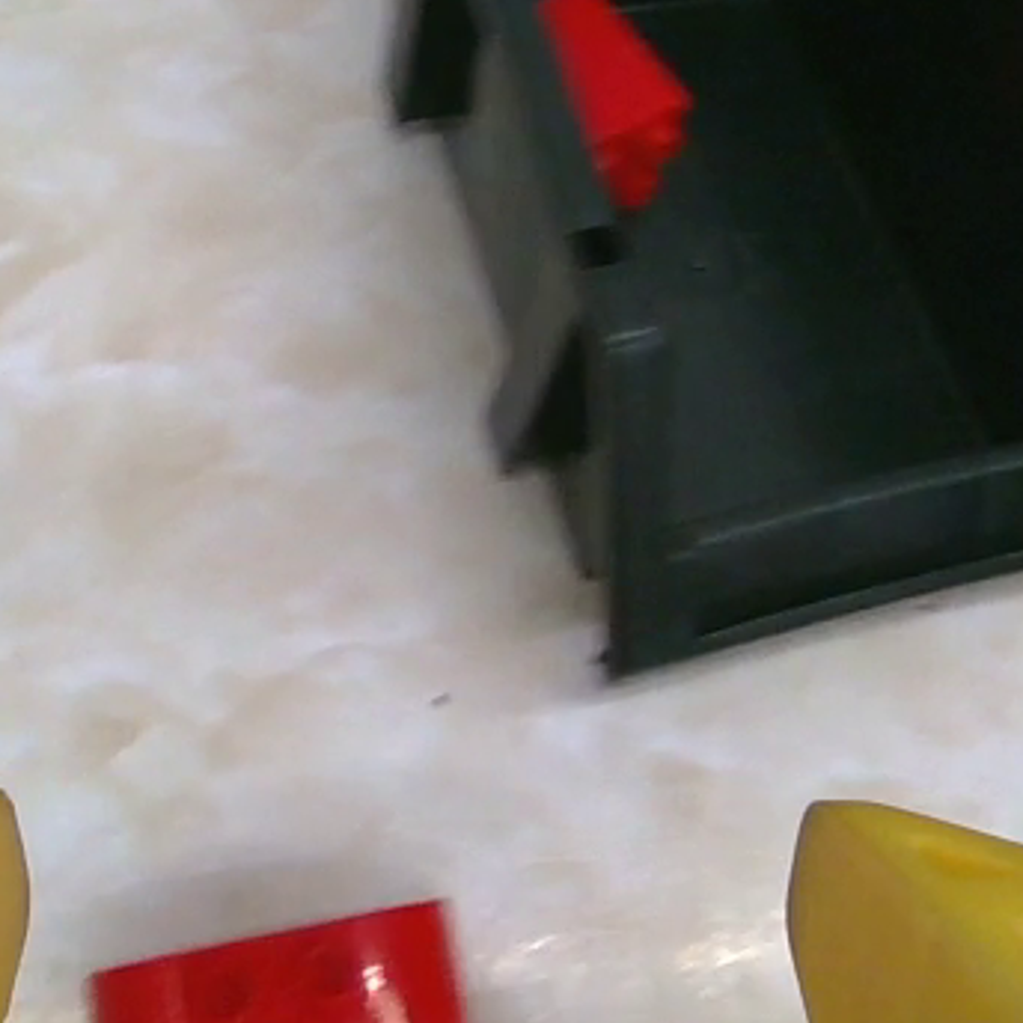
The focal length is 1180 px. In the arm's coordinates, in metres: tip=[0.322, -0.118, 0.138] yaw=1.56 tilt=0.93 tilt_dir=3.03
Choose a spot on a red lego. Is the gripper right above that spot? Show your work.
Red lego: pixel (634, 105)
Spot straight below the gripper: (315, 938)
Gap right in the image ≈ 0.058 m
Gap up in the image ≈ 0.160 m
Image right, in the arm's axes = (cos(yaw), sin(yaw)) = (cos(1.56), sin(1.56)) = (0.011, 1.000)
Image up, in the arm's axes = (-sin(yaw), cos(yaw)) = (-1.000, 0.011)
Move = gap right × image right + gap up × image up = 0.058 × (0.011, 1.000) + 0.160 × (-1.000, 0.011) = (-0.159, 0.060) m
New position = tip + move = (0.322, -0.118) + (-0.159, 0.060) = (0.163, -0.058) m
Length of the move = √((-0.159)² + 0.060²) = 0.170 m
Lined up (within 0.02 m)? 0.170 ≥ 0.02, so no
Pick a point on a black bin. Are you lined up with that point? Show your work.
Black bin: pixel (905, 337)
Spot straight below the gripper: (315, 938)
Gap right in the image ≈ 0.131 m
Gap up in the image ≈ 0.129 m
Image right, in the arm's axes = (cos(yaw), sin(yaw)) = (cos(1.56), sin(1.56)) = (0.011, 1.000)
Image up, in the arm's axes = (-sin(yaw), cos(yaw)) = (-1.000, 0.011)
Move = gap right × image right + gap up × image up = 0.131 × (0.011, 1.000) + 0.129 × (-1.000, 0.011) = (-0.128, 0.132) m
New position = tip + move = (0.322, -0.118) + (-0.128, 0.132) = (0.194, 0.014) m
Length of the move = √((-0.128)² + 0.132²) = 0.184 m
Lined up (within 0.02 m)? 0.184 ≥ 0.02, so no
